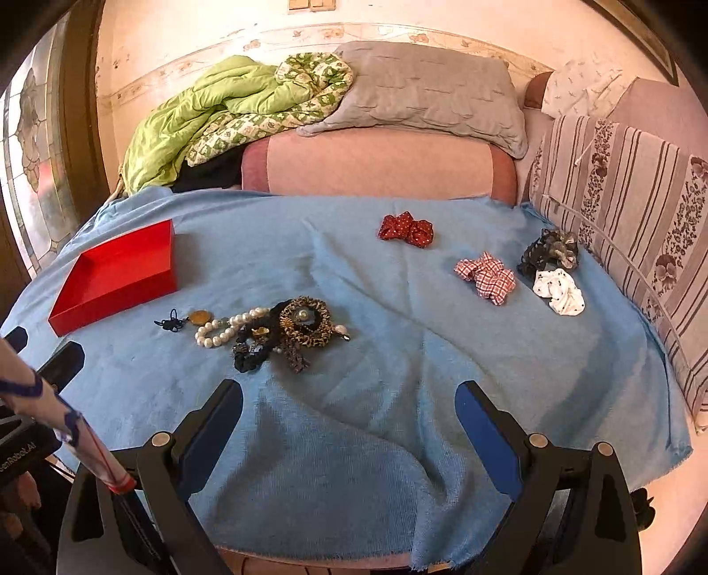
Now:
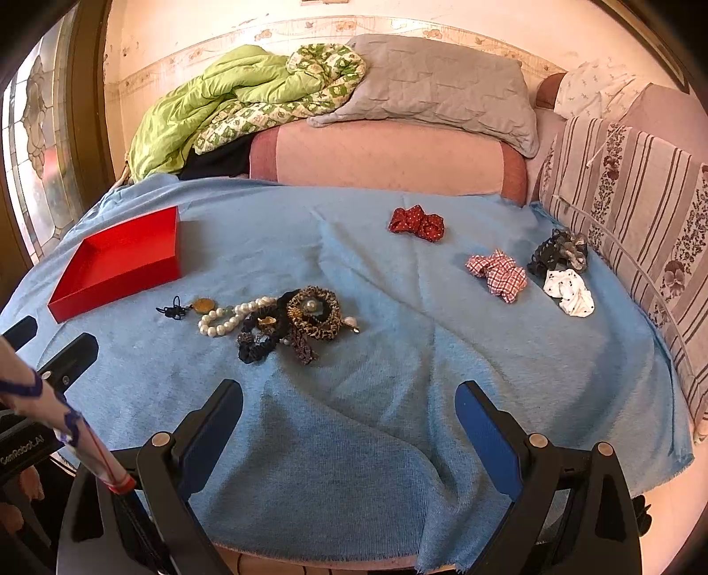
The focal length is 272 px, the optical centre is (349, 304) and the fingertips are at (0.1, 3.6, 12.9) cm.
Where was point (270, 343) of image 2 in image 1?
[264, 353]
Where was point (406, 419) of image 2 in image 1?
[396, 422]
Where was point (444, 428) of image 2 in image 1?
[433, 430]
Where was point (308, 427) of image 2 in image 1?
[300, 431]
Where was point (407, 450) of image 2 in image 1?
[396, 452]
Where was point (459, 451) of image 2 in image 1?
[447, 452]
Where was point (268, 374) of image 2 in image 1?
[262, 382]
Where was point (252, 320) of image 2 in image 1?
[246, 331]
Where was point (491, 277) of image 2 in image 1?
[480, 280]
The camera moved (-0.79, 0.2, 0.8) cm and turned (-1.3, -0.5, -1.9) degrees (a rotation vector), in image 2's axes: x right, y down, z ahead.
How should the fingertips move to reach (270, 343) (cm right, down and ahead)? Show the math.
Match in image 1: (264, 353)
Lens distortion: small
Corrected for the turn = (264, 353) rotated by (1.3, 0.5, 1.9) degrees = (265, 344)
Disparity in x = 265 - 270 = -5 px, too small to triangulate
Depth ≈ 21.5 cm
Right of the camera ≈ -6.5 cm
Down from the camera ≈ 3.2 cm
Offset = (right, down, depth) - fingertips = (-6.5, 3.2, 21.5) - (0.1, 3.6, 12.9) = (-6.6, -0.4, 8.6) cm
Would closing now pinch that exact spot? no
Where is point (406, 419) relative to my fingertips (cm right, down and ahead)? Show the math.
Match in image 1: (396, 422)
Lens distortion: too large to triangulate
Depth ≈ 18.6 cm
Right of the camera ≈ 4.2 cm
Down from the camera ≈ 8.5 cm
Offset = (right, down, depth) - fingertips = (4.2, 8.5, 18.6) - (0.1, 3.6, 12.9) = (4.1, 4.9, 5.7) cm
Would closing now pinch that exact spot? no
